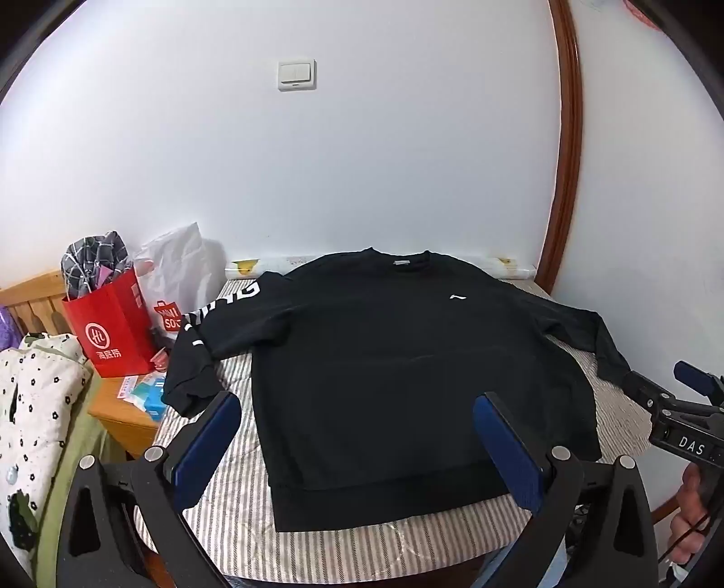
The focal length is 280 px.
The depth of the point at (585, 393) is 12.8 inches.
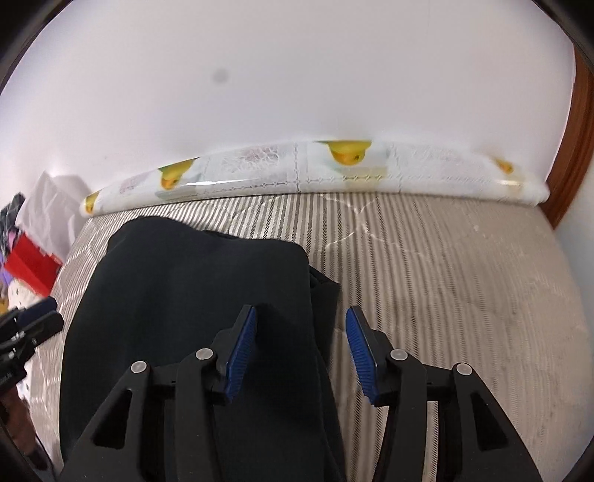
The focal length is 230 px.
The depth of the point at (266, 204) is 10.8 inches.
